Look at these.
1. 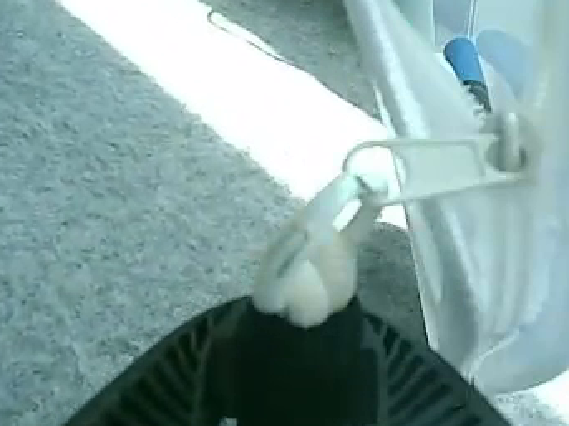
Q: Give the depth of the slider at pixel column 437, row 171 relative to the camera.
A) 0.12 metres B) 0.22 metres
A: A
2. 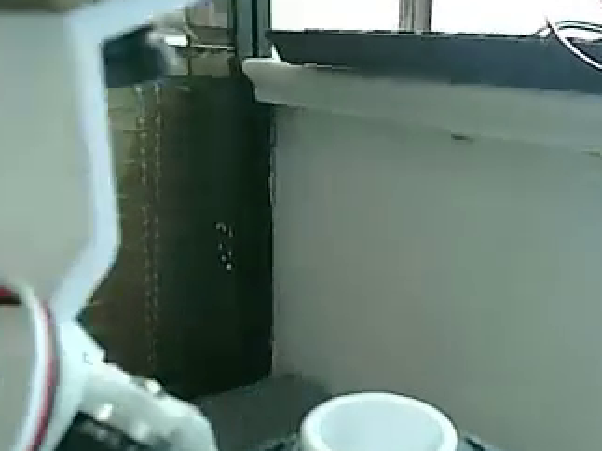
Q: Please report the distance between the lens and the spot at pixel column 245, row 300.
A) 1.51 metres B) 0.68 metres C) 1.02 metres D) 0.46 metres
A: B
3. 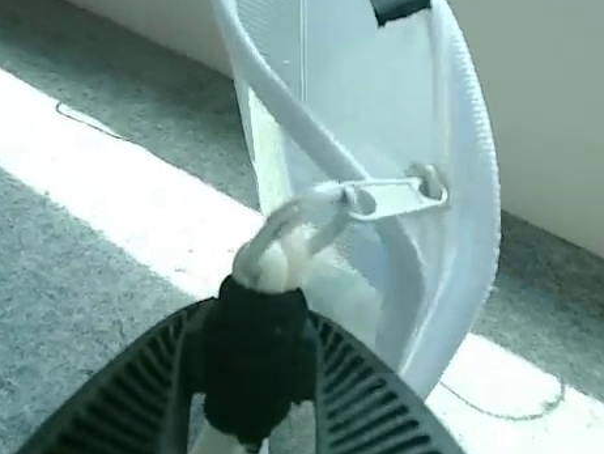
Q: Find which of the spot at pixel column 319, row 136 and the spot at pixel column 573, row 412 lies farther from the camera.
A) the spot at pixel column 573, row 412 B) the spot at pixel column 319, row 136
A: A
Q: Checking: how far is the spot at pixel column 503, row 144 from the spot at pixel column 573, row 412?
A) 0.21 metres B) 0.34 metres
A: A
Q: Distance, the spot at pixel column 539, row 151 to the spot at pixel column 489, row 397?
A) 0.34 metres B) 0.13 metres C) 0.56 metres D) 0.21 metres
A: D
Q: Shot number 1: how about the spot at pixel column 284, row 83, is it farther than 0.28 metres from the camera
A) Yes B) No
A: A
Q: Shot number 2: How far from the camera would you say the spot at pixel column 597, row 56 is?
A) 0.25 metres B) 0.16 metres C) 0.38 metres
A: C
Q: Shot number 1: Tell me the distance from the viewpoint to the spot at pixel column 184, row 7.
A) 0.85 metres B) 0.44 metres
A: B
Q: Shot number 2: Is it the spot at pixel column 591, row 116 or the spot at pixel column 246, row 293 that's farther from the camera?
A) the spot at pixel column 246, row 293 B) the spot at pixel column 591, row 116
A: A
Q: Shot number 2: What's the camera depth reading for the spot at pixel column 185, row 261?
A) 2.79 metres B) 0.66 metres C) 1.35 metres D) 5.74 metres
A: B
